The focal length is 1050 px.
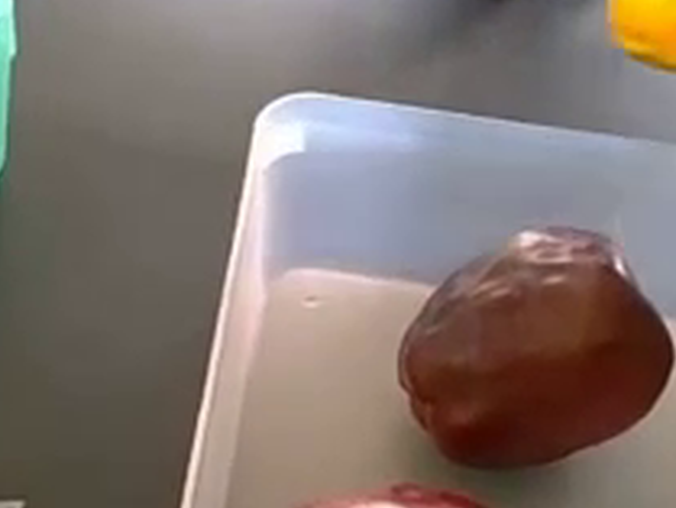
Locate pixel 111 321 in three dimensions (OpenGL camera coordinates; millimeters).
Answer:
(-76, -23, -343)

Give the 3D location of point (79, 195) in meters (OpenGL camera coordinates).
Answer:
(-0.097, 0.021, -0.385)

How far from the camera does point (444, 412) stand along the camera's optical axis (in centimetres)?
29.3

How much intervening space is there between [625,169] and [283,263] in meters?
0.113

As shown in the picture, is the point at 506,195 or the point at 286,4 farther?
the point at 286,4

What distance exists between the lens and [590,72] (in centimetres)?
48.6

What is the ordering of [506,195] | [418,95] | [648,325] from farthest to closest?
[418,95], [506,195], [648,325]

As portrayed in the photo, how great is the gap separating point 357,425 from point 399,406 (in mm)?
16

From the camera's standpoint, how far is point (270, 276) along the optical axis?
35.9 cm

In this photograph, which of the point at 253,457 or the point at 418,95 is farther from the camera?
the point at 418,95

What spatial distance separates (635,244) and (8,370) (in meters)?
0.209

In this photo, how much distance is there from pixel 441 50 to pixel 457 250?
0.147m

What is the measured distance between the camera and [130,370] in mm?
329

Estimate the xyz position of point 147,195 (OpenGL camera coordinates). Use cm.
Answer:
(-7.2, 2.1, -39.0)

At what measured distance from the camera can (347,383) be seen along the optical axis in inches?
13.12

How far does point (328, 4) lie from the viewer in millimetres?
499

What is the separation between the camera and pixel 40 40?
0.451m

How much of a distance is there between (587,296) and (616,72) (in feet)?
0.753

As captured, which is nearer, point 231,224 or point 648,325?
point 648,325

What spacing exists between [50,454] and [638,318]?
17.0cm

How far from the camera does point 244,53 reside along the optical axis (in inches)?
18.27

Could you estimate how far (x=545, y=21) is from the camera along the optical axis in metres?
0.512

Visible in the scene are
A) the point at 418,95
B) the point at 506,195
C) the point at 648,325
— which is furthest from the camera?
the point at 418,95
